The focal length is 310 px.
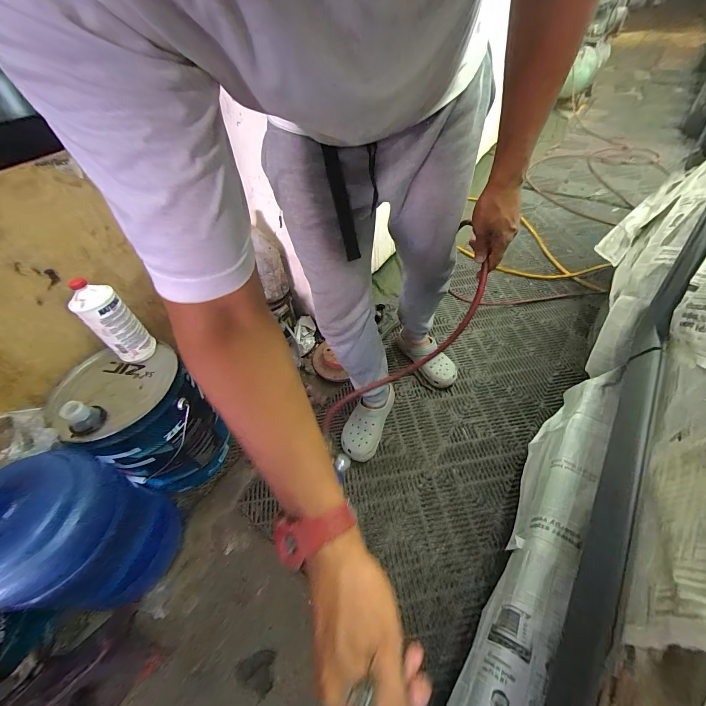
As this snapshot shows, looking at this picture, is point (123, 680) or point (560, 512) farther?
point (123, 680)

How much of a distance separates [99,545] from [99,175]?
0.733 meters

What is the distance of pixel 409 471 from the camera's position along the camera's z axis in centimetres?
91.6

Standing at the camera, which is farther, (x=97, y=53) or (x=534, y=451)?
(x=534, y=451)

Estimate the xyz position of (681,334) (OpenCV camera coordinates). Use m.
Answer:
(0.497, -0.029, 0.467)

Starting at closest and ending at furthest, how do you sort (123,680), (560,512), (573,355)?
1. (560,512)
2. (123,680)
3. (573,355)

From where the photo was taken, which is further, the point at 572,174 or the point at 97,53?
the point at 572,174

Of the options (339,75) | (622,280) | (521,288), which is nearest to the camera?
(339,75)

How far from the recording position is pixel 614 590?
15.19 inches

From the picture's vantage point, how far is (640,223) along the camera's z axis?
3.471ft

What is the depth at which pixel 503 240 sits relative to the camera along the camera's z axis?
0.517 meters

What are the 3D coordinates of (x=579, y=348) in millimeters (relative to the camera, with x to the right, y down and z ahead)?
(834, -15, 1135)

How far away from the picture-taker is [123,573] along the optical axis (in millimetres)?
712

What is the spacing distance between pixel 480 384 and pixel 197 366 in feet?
3.366

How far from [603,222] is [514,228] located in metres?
1.743

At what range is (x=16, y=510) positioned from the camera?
0.519m

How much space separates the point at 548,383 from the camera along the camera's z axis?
1081 mm

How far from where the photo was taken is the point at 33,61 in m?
0.149

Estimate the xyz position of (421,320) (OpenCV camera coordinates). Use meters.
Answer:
(0.230, -0.109, 1.031)

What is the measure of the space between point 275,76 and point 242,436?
264 mm

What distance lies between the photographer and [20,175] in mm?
604

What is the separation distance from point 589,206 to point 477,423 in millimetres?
1699

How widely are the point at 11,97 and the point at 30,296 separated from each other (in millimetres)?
495
